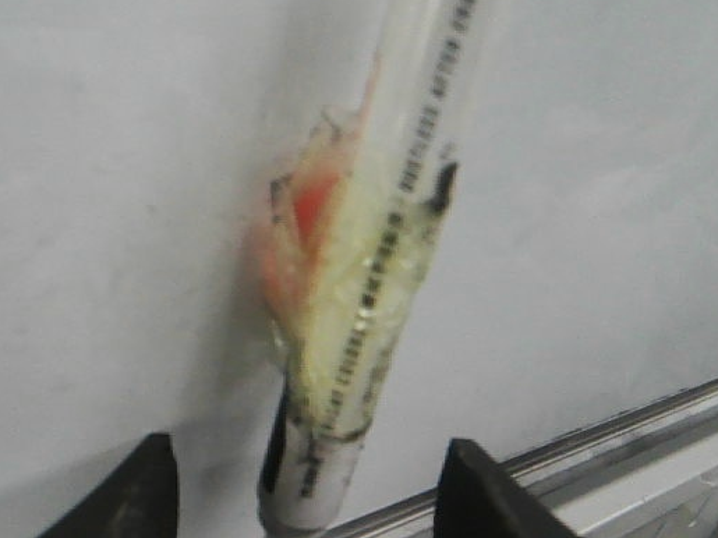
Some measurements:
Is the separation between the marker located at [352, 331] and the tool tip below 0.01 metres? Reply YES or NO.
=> NO
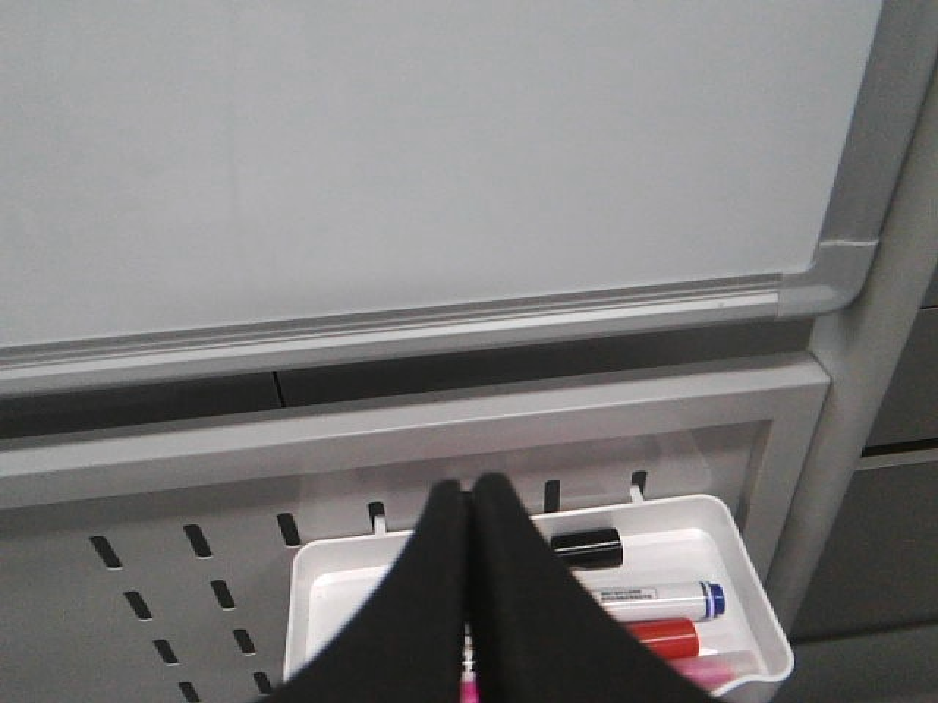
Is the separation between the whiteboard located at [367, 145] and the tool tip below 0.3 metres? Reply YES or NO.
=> YES
